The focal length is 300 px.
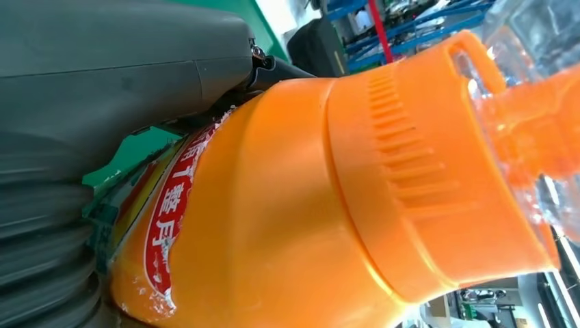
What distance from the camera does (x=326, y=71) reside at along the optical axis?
78.0 centimetres
